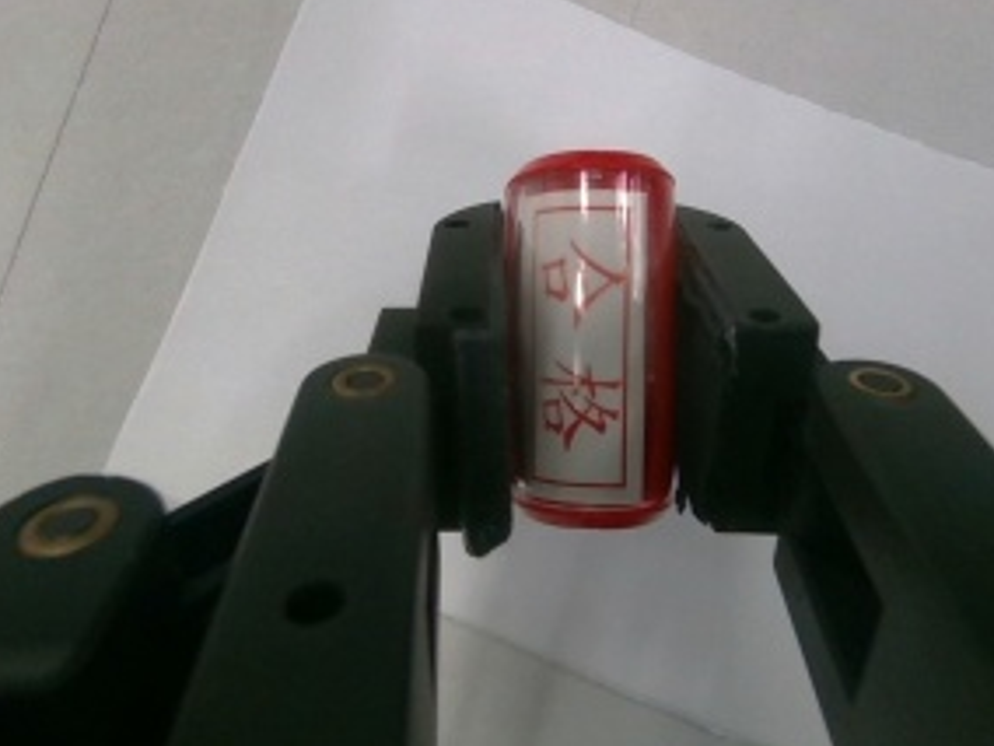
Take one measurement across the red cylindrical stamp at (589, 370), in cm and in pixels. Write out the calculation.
Real span ≈ 4.8 cm
Opposite edges: (589, 152), (589, 527)
Span in pixels = 527 − 152 = 375 px
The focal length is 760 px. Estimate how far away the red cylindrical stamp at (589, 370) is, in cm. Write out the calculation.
Depth = focal length × real span ÷ span in pixels = 760 × 4.8 ÷ 375 = 9.7 cm
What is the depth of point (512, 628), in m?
0.131
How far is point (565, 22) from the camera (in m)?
0.134
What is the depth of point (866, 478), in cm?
6.7
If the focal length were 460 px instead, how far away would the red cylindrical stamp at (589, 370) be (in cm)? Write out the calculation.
Depth = focal length × real span ÷ span in pixels = 460 × 4.8 ÷ 375 = 5.9 cm
